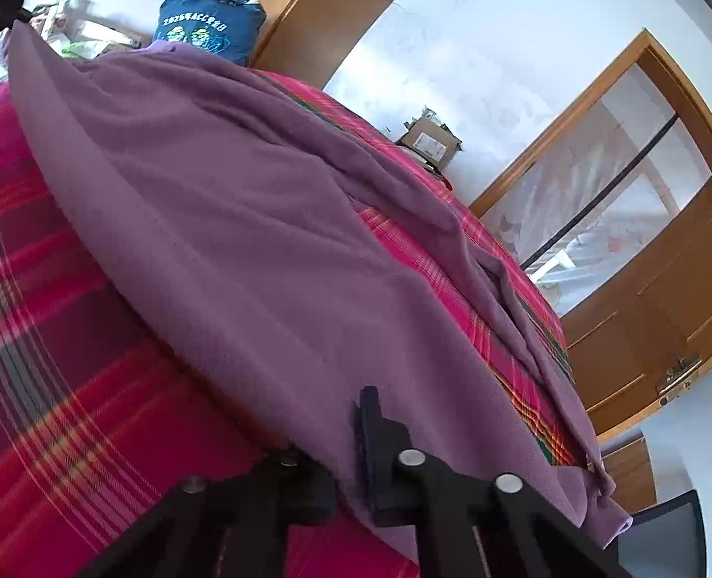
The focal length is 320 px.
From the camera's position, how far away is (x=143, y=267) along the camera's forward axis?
9.3cm

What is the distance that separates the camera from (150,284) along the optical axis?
92mm

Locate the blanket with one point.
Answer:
(47, 364)

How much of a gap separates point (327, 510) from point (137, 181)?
0.565ft

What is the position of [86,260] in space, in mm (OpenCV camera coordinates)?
(-117, -16, 100)

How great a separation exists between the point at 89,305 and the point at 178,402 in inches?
2.15

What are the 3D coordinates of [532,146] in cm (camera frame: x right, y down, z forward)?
(75.3, -62.7, 109.3)

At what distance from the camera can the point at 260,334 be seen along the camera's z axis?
0.114 meters

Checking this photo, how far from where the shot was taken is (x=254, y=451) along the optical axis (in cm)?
9.9

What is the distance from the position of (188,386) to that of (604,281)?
6.281 ft

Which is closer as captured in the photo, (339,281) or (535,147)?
(339,281)

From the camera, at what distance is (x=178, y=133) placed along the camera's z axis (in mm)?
177

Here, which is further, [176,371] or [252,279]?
[252,279]

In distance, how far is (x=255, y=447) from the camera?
10.0cm

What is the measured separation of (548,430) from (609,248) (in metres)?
1.623

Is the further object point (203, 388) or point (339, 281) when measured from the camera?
point (339, 281)

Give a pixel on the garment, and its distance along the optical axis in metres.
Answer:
(252, 221), 0.155 metres

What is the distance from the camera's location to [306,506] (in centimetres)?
6.3

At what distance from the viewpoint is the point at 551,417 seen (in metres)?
0.249
